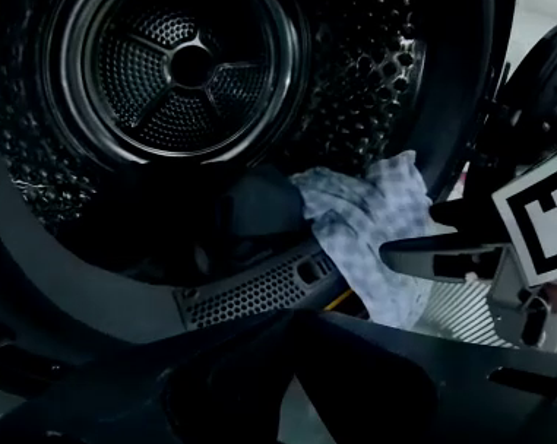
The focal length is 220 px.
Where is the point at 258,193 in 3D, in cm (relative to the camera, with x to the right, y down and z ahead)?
(-2.4, -3.4, 25.9)

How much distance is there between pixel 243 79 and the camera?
1.528ft

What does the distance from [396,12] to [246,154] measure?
463 millimetres

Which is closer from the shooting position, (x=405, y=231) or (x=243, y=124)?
(x=405, y=231)

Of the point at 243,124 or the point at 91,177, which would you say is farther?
the point at 243,124

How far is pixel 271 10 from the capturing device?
0.375m

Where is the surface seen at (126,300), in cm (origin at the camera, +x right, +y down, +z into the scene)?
(-10.4, 5.5, 13.4)

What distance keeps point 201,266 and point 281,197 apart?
0.125 meters

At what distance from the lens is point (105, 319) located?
96 mm

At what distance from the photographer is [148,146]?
1.466 ft

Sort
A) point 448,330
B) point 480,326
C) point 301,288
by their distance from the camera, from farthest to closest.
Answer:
1. point 448,330
2. point 480,326
3. point 301,288

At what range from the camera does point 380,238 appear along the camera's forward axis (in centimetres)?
24.7

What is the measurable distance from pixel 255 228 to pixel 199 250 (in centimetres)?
7.0

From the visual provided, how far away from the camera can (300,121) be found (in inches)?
22.25

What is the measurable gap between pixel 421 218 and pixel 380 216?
61mm

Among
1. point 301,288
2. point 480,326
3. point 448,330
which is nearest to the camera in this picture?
point 301,288

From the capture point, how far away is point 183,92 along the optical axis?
16.35 inches

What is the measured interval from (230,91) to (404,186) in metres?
0.439

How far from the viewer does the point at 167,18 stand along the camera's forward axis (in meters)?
0.302

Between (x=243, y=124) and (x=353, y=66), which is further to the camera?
(x=243, y=124)

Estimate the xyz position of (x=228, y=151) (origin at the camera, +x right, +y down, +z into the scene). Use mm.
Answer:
(-132, -186, 557)

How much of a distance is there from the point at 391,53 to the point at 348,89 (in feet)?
0.423

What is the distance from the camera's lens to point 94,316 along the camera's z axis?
0.306ft
